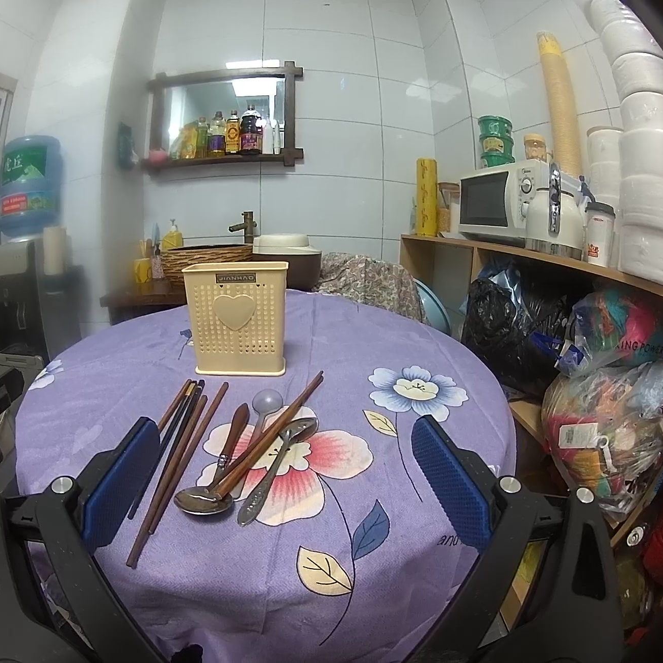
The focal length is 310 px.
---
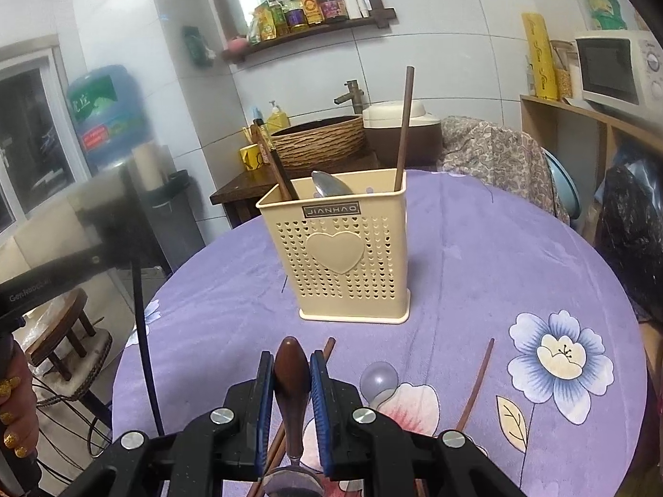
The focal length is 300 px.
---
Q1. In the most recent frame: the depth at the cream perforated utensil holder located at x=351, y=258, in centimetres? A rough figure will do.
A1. 28 cm

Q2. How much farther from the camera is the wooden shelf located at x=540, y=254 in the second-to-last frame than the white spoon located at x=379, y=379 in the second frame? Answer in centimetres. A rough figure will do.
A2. 30 cm

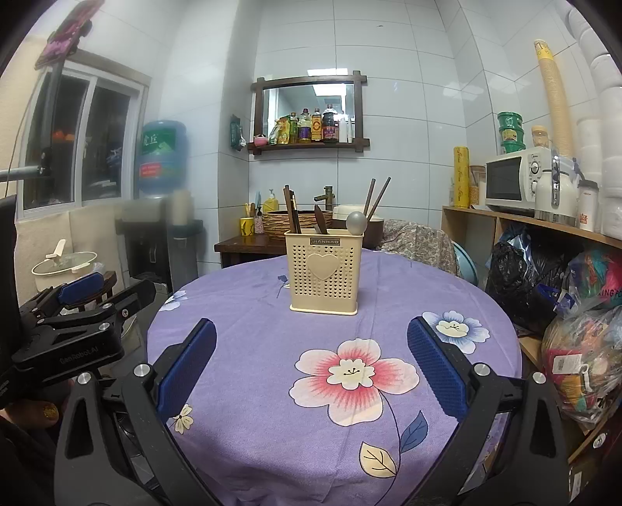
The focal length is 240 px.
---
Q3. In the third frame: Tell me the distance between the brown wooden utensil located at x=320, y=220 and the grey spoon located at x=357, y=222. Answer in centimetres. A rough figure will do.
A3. 7 cm

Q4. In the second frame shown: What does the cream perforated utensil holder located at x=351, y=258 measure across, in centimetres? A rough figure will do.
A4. 13 cm

